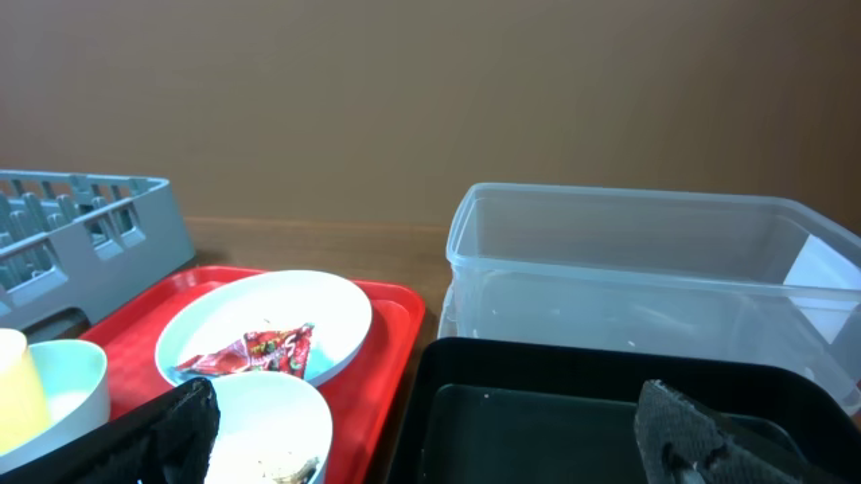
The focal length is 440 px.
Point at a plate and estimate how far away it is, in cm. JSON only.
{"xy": [283, 300], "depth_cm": 45.8}
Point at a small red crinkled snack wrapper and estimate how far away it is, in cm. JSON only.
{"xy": [267, 350], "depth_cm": 33.1}
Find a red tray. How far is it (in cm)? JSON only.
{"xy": [357, 391], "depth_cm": 34.3}
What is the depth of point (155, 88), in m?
0.62
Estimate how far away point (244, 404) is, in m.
0.30
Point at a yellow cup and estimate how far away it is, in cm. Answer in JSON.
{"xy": [24, 417], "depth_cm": 26.0}
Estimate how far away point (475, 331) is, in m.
0.36
